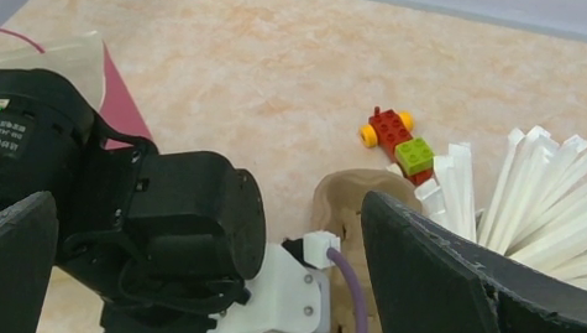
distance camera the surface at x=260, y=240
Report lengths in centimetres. 28.5cm
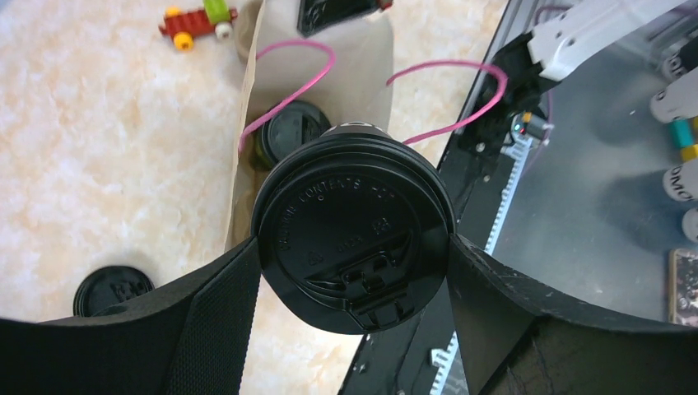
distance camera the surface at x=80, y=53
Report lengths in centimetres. 53.8cm
